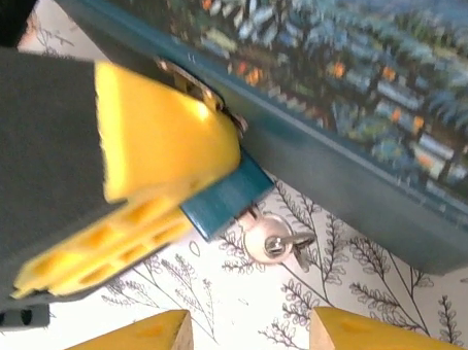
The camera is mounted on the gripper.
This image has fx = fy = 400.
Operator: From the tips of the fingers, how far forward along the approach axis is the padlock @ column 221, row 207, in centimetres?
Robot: Looks like 2.3 cm.
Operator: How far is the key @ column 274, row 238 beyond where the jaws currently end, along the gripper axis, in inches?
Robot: About 2.5 in, forward only.
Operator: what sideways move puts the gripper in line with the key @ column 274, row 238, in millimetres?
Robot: My estimate is 10 mm to the right.
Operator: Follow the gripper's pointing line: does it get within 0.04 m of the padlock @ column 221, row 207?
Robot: Yep
